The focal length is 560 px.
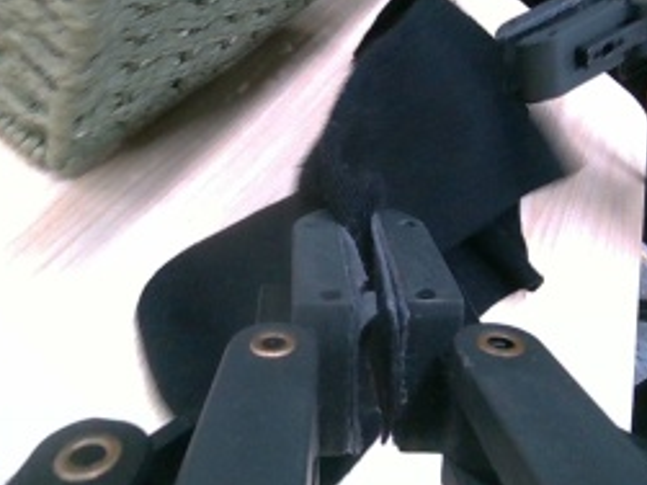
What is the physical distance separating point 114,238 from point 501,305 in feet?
0.514

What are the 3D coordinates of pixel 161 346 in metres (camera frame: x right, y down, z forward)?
(-0.045, 0.029, 0.155)

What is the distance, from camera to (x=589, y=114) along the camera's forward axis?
38.1 centimetres

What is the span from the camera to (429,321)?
7.4cm

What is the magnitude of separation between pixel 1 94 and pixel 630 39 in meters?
0.200

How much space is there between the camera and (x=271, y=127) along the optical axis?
22.6cm

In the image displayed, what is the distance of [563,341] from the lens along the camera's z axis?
0.246 m

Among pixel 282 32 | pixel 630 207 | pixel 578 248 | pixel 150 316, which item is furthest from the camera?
pixel 630 207

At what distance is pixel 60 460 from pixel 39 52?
115mm

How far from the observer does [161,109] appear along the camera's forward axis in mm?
199

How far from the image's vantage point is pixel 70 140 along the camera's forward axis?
158 millimetres

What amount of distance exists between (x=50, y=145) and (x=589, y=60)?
0.569 feet

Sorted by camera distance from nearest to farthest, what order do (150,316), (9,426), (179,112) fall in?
(9,426)
(150,316)
(179,112)

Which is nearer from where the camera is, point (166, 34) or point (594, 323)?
point (166, 34)

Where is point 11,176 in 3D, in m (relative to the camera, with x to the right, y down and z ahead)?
(-0.093, -0.020, 0.161)

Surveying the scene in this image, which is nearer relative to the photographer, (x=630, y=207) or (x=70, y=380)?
(x=70, y=380)

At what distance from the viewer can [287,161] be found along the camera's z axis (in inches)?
8.67

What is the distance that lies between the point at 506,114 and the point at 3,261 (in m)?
0.166

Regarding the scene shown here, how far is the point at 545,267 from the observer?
0.267 metres

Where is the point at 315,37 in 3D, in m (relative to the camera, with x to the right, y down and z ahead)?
(-0.004, -0.101, 0.272)

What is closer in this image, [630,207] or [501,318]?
[501,318]

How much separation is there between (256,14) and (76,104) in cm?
10.3

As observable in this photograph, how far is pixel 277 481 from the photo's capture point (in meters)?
0.053
